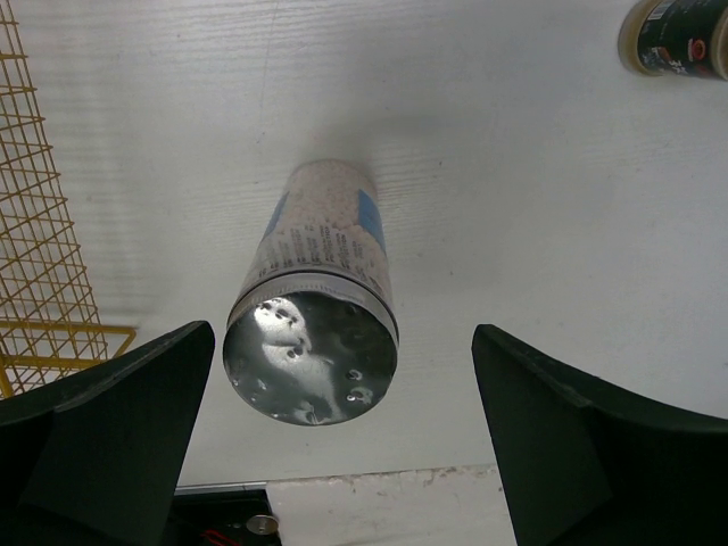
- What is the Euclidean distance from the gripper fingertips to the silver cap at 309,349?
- About 1.6 centimetres
